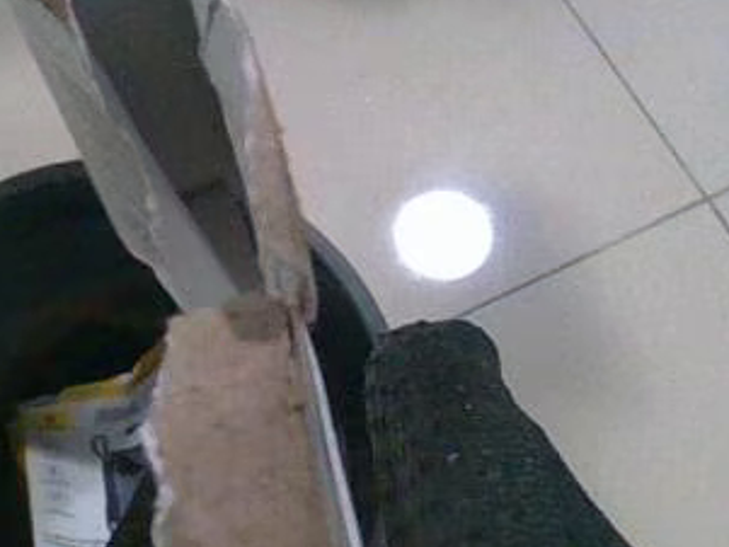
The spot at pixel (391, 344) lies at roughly 9 cm from the camera.
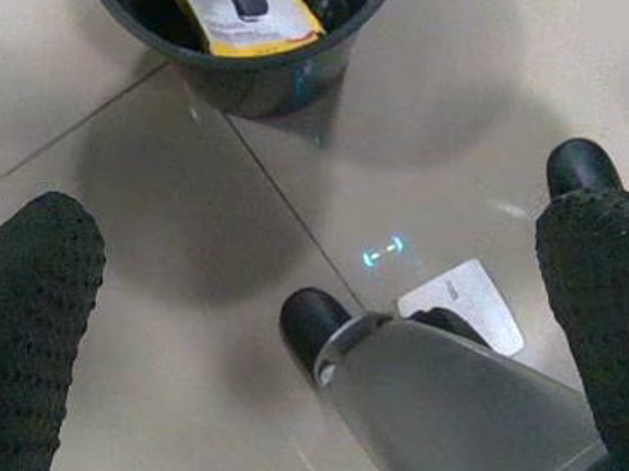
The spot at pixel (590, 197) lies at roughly 10 cm from the camera.
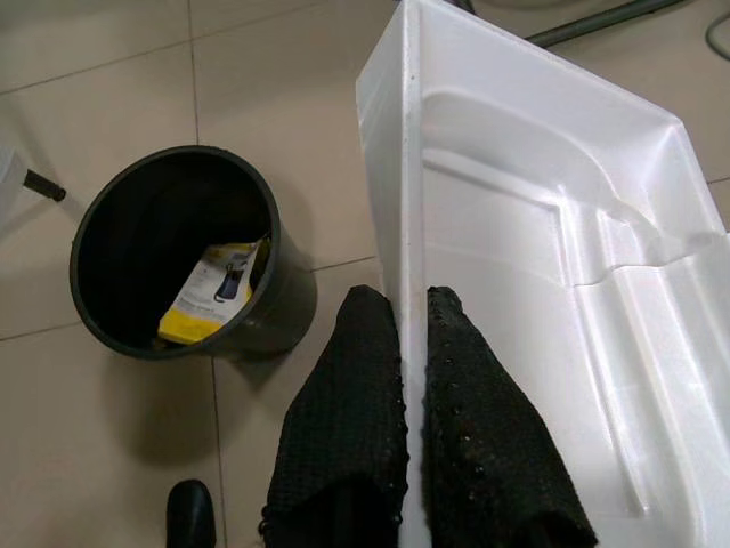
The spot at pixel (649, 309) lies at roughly 19 cm from the camera.
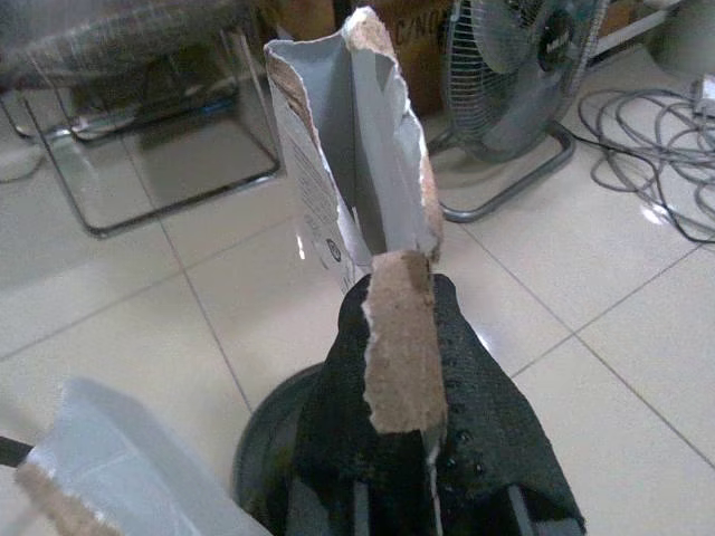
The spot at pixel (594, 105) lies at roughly 116 cm from the camera.
